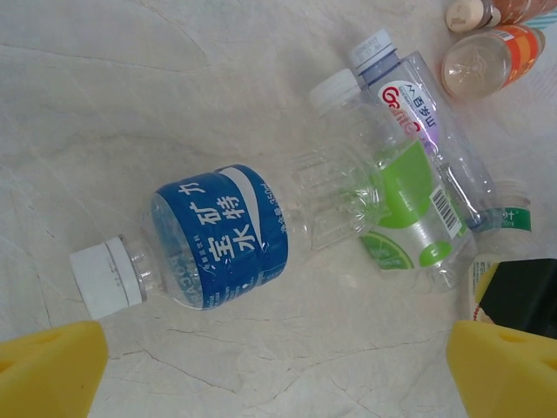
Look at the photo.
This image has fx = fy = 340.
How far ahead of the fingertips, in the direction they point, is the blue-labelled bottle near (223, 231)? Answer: Looks like 5.8 centimeters.
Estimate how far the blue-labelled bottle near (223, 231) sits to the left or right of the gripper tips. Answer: Close to 2.2 centimeters to the left.
